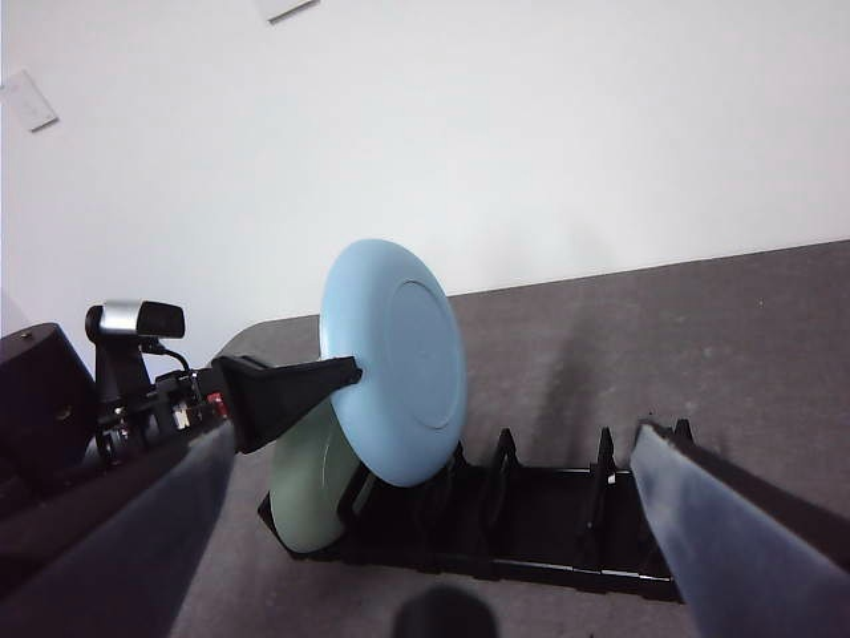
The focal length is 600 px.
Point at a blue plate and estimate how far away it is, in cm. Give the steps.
Location: (388, 315)
Opposite edges: (368, 239), (420, 481)
Span in the image = sqrt((420 - 368)^2 + (481 - 239)^2) = 248 px
Actual span ≈ 18.4 cm
Distance from the camera = focal length * actual span / span in the image = 600 * 18.4 / 248 = 44.5 cm
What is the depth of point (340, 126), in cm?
87.9
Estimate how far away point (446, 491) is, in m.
0.601
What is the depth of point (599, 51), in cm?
71.2
